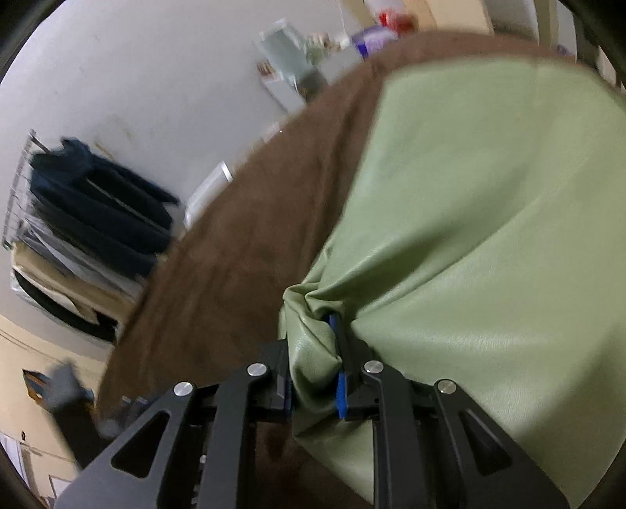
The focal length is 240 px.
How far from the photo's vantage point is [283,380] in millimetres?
76

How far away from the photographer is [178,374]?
0.249 meters

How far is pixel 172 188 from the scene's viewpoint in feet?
3.390

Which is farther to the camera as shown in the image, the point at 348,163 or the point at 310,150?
the point at 310,150

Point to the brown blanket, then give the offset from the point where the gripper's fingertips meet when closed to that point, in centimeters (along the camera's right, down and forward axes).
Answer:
[219, 266], offset (-11.3, -3.1, 15.2)

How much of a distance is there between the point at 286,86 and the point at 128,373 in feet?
3.614

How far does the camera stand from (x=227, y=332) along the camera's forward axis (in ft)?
0.772

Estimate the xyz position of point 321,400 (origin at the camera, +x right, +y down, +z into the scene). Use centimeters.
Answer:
(0.4, 5.2, 8.1)

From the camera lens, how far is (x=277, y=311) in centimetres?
21.4

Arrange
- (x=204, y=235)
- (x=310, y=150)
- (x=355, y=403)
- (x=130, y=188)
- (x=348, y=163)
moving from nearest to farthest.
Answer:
(x=355, y=403) < (x=348, y=163) < (x=310, y=150) < (x=204, y=235) < (x=130, y=188)

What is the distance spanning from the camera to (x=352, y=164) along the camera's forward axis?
0.776 feet

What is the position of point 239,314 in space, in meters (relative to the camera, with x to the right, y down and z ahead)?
(-0.073, 0.054, 0.236)

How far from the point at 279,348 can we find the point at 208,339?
0.191m

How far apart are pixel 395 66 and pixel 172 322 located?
1.675 feet

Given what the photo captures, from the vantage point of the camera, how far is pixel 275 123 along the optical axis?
44.03 inches

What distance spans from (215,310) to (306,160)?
0.674ft

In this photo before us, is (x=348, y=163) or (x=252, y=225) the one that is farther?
(x=252, y=225)

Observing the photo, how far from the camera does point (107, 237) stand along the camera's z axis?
2.028ft

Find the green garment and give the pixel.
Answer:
(489, 235)
